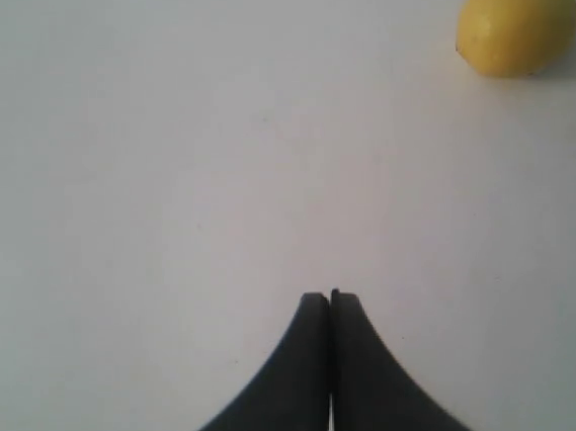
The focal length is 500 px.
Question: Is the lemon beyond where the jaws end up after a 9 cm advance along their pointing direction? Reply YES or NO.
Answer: YES.

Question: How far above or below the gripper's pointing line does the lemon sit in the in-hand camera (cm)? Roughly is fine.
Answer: 7 cm up.

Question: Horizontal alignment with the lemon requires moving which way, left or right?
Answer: Right.

